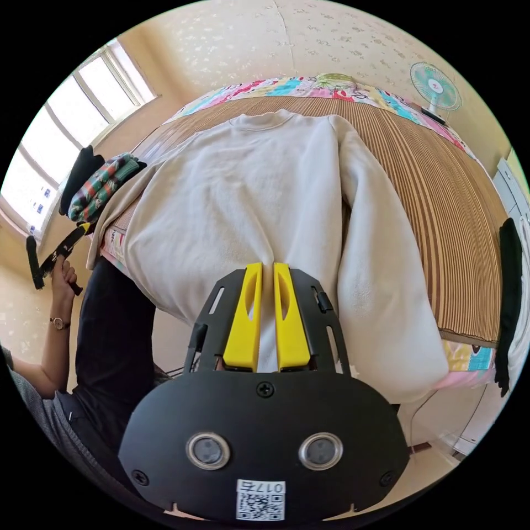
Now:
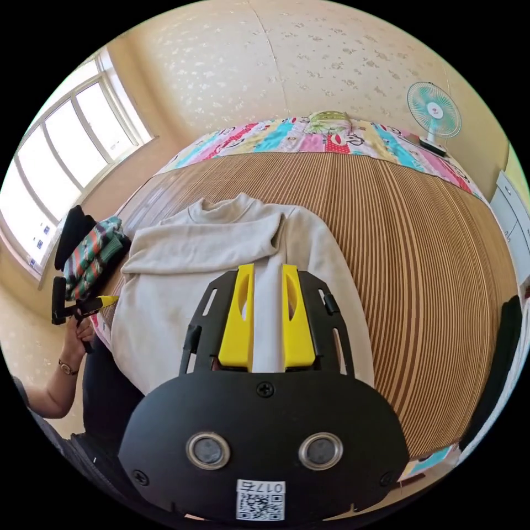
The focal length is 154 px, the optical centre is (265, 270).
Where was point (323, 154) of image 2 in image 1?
[330, 100]
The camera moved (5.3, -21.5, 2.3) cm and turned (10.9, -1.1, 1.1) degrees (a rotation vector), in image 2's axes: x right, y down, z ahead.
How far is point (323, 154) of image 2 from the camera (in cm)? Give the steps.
In image 1: (330, 100)
Lens distortion: too large to triangulate
Depth ≈ 49.4 cm
